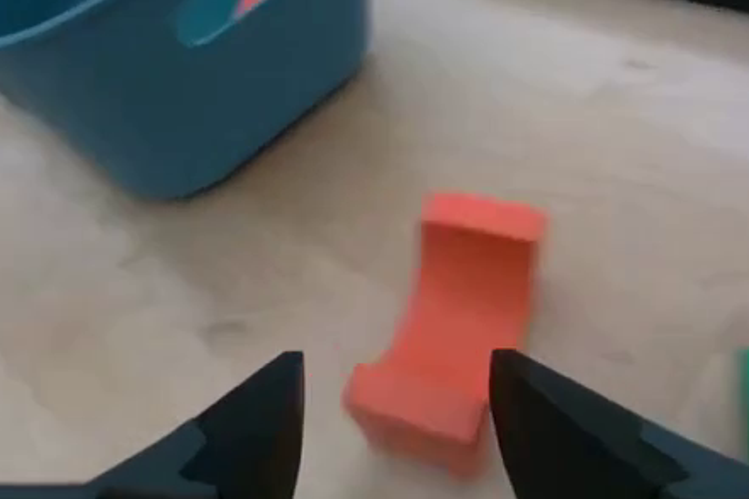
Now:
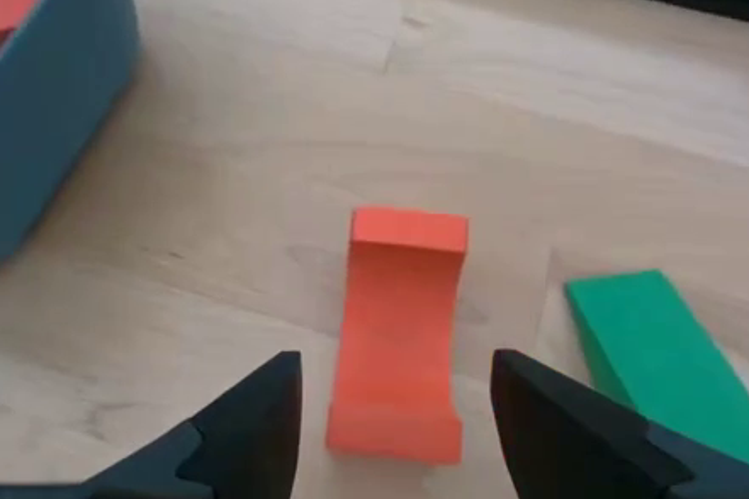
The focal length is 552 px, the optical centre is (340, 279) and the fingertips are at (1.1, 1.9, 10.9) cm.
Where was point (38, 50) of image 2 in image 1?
[281, 18]
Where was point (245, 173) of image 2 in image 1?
[419, 167]
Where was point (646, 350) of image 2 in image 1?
out of view
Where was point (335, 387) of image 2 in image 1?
[388, 353]
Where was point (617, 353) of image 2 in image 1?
out of view
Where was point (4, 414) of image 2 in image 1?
[156, 310]
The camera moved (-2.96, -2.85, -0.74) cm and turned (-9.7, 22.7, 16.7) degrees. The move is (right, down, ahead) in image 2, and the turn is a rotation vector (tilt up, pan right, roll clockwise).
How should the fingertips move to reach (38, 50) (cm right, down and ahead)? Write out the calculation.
Match in image 1: (281, 18)
Lens distortion: small
With the camera's turn undone = (281, 18) rotated by (9.7, -22.7, -16.7) degrees = (-101, -94)
Parallax in y = -94 - 50 = -144 px
Pixels from centre = -94 - 279 = -373 px
Depth = (focal length · move down - pixels from centre · move ahead) / parallax = (552 · (-2.85) - (-373) · (-0.74)) / (-144) = (-1573.2 - 276.02) / (-144) = -1849.22 / (-144) = 12.8 cm
Right of the camera = (x - centre x) · depth / focal length = (38 - 340) · 12.8 / 552 = -7.0 cm
Down from the camera = (y - centre y) · depth / focal length = (50 - 279) · 12.8 / 552 = -5.3 cm
From the fingertips = (right, down, depth) - fingertips = (-7.0, -5.3, 12.8) - (1.1, 1.9, 10.9) = (-8.1, -7.2, 1.9) cm
Would the fingertips close on that exact spot? no
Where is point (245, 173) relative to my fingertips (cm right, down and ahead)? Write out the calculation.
Match in image 1: (419, 167)
Lens distortion: small
With the camera's turn undone = (419, 167) rotated by (9.7, -22.7, -16.7) degrees = (143, 73)
Parallax in x = 143 - 245 = -102 px
Pixels from centre = 143 - 340 = -197 px
Depth = (focal length · move right - pixels from centre · move ahead) / parallax = (552 · (-2.96) - (-197) · (-0.74)) / (-102) = (-1633.92 - 145.78) / (-102) = -1779.7 / (-102) = 17.4 cm
Right of the camera = (x - centre x) · depth / focal length = (245 - 340) · 17.4 / 552 = -3.0 cm
Down from the camera = (y - centre y) · depth / focal length = (173 - 279) · 17.4 / 552 = -3.3 cm
From the fingertips = (right, down, depth) - fingertips = (-3.0, -3.3, 17.4) - (1.1, 1.9, 10.9) = (-4.1, -5.2, 6.5) cm
Would the fingertips close on that exact spot? no
